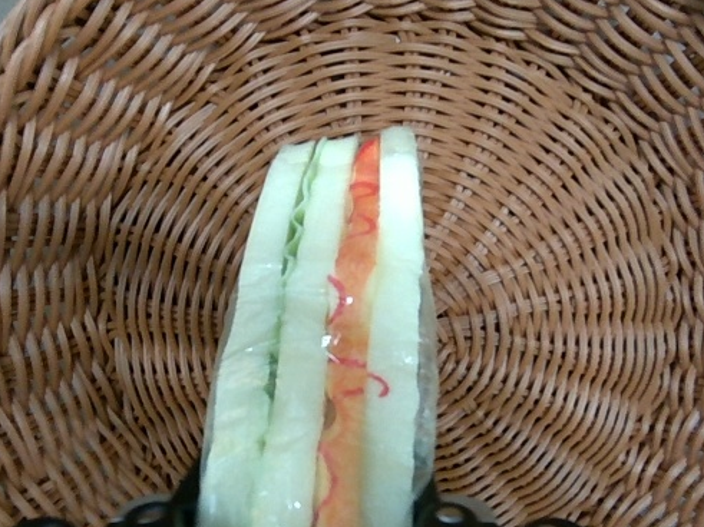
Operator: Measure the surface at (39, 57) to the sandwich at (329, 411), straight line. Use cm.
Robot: 12.7 cm
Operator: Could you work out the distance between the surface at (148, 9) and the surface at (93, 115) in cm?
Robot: 3.8 cm
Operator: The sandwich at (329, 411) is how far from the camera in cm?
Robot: 12.2 cm
